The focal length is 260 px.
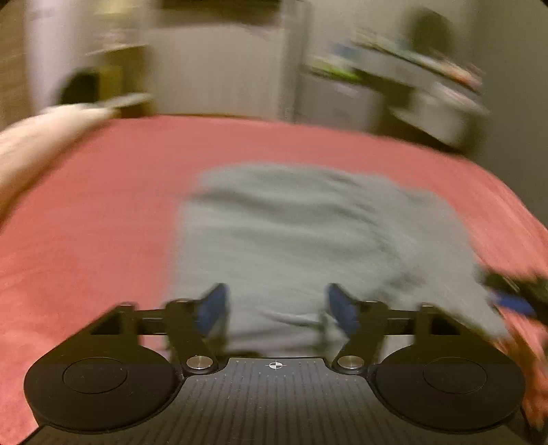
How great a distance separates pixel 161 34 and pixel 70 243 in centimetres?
183.5

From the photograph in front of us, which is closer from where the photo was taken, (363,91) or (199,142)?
(199,142)

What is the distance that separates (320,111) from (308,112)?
2.76 inches

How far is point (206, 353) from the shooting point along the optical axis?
65 millimetres

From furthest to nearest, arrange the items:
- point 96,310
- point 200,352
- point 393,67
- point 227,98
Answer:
point 227,98
point 393,67
point 96,310
point 200,352

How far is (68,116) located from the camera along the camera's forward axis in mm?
390

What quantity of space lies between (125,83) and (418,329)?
2.170 meters

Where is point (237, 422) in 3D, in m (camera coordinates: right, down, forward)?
(-0.008, 0.041, 0.042)

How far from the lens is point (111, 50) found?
1071mm

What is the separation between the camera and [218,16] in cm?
128.0

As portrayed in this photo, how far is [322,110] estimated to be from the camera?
1.354 m

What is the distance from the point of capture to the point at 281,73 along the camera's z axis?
4.650 feet

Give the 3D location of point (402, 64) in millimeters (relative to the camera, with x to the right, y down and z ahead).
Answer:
(730, -932, 1125)

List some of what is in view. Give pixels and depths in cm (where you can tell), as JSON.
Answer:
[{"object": "drawstring", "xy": [301, 320]}, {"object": "pink bedspread", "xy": [96, 212], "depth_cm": 30.3}]

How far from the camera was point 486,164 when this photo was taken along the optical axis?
46.44 inches

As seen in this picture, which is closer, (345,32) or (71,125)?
(71,125)

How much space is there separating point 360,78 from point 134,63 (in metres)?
1.586

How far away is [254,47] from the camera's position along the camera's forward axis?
1.446 metres
